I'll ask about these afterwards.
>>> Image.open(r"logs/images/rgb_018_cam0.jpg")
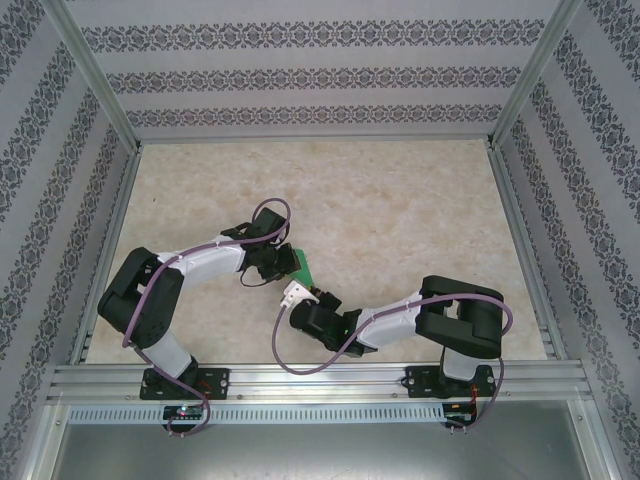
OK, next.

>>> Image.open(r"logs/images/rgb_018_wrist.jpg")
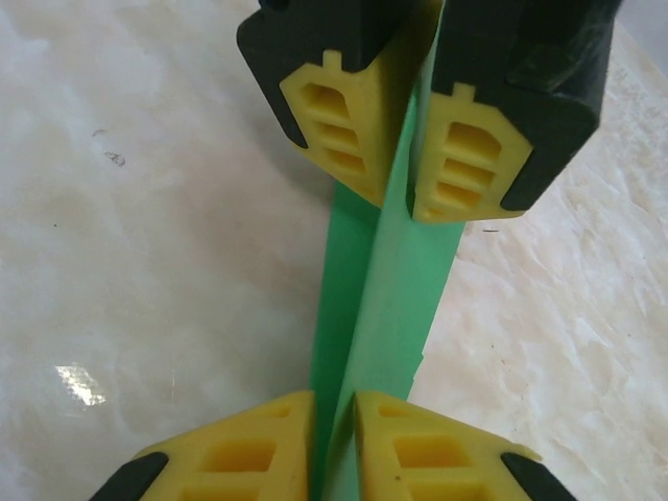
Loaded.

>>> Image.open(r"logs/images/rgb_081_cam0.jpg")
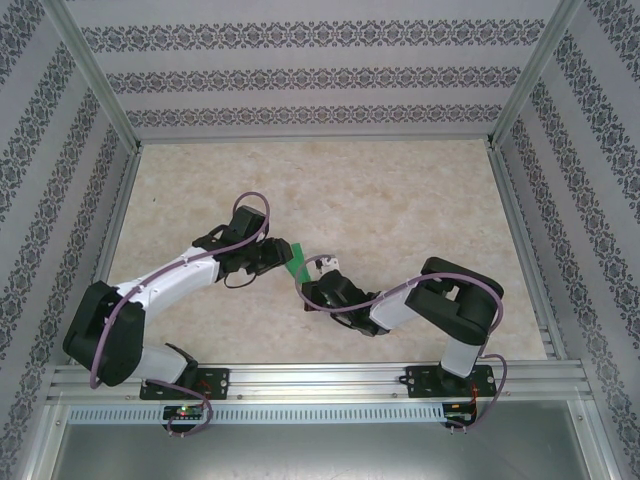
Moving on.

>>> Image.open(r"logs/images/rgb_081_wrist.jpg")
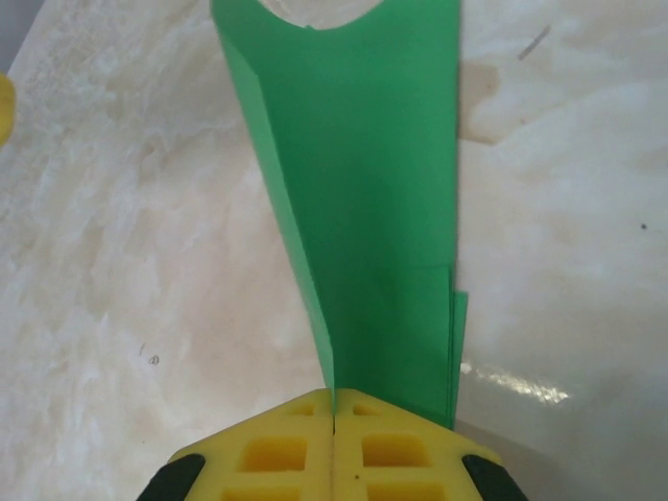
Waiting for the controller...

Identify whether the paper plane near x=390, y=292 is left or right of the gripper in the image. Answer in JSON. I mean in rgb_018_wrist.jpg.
{"value": "right"}

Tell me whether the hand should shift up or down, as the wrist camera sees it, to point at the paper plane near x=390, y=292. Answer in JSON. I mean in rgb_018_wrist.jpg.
{"value": "up"}

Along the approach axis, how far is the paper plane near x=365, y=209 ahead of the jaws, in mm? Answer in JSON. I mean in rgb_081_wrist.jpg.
{"value_mm": 42}

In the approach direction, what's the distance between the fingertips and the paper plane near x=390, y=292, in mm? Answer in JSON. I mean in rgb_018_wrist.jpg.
{"value_mm": 29}

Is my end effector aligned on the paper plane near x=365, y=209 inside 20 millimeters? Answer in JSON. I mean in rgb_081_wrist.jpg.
{"value": false}

